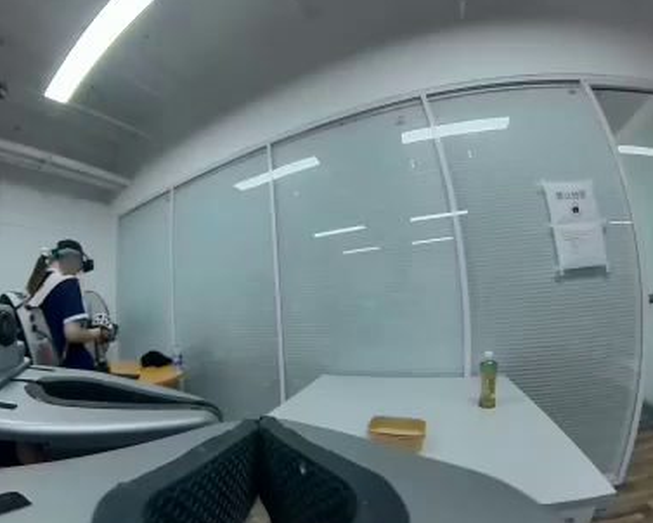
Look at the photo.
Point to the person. column 59, row 307
